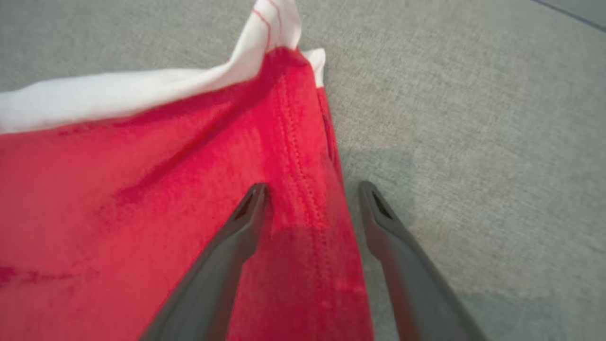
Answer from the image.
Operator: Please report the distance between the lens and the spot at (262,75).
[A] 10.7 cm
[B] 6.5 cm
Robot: A
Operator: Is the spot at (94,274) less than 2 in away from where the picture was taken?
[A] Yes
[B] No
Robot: B
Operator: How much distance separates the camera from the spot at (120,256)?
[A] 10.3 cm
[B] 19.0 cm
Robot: A
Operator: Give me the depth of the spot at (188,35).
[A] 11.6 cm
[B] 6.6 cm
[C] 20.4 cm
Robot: A
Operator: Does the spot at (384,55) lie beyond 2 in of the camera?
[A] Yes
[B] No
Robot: A
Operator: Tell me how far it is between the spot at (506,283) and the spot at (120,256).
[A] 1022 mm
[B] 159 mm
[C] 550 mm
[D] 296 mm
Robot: B
